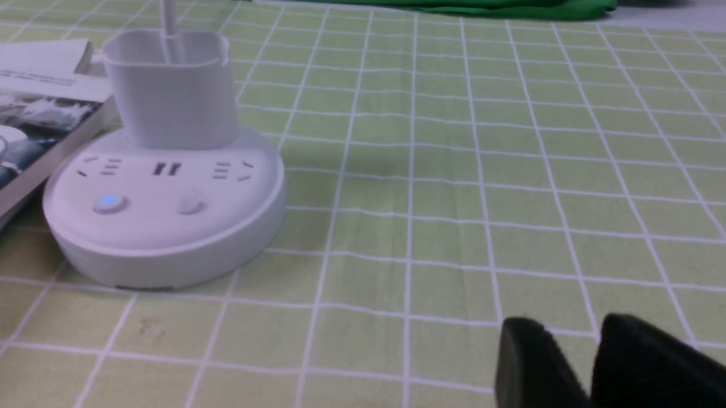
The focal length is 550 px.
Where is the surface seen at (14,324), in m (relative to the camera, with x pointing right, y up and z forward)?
(-0.175, -0.061, 0.277)

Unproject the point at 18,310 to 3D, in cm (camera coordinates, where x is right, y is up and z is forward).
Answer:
(-17.7, -5.5, 28.4)

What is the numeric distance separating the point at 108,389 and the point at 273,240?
11.8 cm

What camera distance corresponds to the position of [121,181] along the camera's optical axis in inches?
12.47

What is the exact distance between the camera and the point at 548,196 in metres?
0.374

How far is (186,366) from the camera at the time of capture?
0.861 ft

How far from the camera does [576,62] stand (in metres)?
0.538

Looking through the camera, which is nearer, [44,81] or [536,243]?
[536,243]

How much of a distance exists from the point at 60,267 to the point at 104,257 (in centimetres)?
4.5

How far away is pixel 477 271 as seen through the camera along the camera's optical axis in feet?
1.044

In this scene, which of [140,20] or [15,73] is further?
[140,20]

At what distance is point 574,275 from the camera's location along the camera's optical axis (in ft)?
1.045

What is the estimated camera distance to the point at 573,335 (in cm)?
28.6

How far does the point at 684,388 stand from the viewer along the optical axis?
79 mm

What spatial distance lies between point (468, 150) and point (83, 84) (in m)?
0.281

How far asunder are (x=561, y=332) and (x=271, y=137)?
0.247 m

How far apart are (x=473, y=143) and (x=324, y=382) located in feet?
0.766

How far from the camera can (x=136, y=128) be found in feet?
1.104

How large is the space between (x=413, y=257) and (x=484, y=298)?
0.048 m

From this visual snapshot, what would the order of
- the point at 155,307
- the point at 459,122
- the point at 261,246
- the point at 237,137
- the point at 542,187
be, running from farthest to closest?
the point at 459,122 → the point at 542,187 → the point at 237,137 → the point at 261,246 → the point at 155,307

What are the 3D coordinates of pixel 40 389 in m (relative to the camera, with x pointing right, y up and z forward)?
(-0.147, -0.085, 0.251)

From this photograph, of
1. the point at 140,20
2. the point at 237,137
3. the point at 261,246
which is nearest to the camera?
the point at 261,246

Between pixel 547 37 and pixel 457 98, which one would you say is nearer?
pixel 457 98
